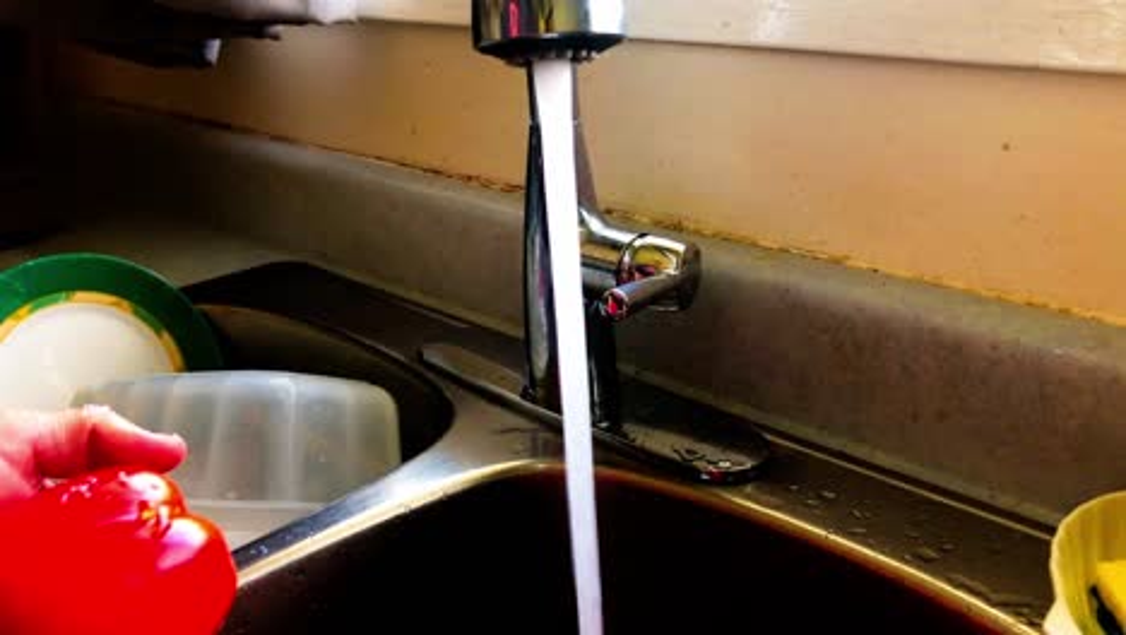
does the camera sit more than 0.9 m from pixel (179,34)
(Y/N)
Y.
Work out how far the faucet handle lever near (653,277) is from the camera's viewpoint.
90.4 cm.
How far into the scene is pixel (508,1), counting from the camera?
82.4 cm.
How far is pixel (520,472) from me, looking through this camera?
92.1 cm.
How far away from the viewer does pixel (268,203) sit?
129.8 cm.
